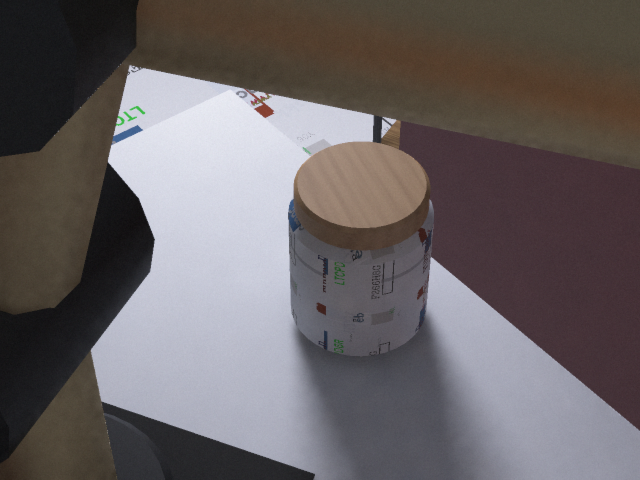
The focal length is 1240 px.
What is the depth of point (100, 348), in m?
0.66
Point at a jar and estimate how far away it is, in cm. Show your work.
Position in the image: (360, 248)
Endpoints: (361, 141), (361, 355)
Apparent size = 355 - 141 = 214 px
True size ≈ 11.1 cm
Depth = focal length × true size / apparent size = 1240 × 11.1 / 214 = 64.3 cm
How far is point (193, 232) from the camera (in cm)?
71.9
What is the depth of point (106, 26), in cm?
28.0
